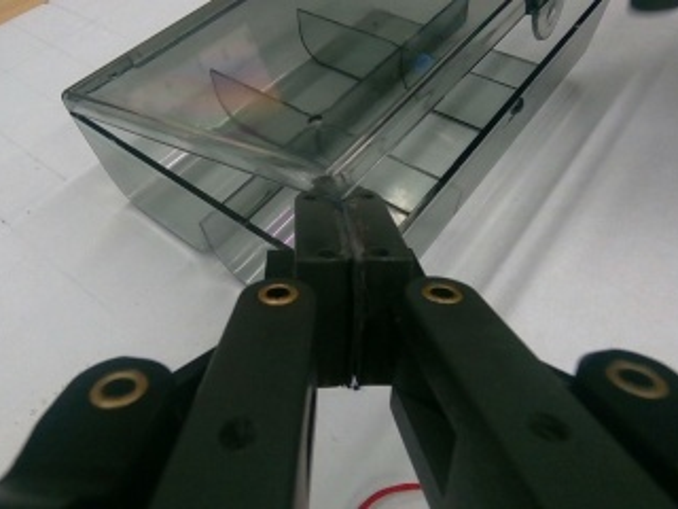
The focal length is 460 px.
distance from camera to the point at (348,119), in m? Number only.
0.200
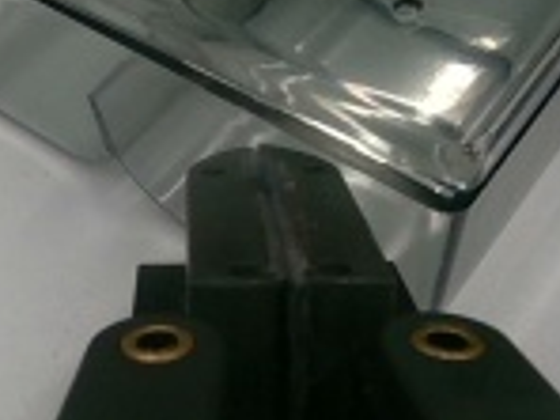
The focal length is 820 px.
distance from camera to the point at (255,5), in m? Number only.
0.156
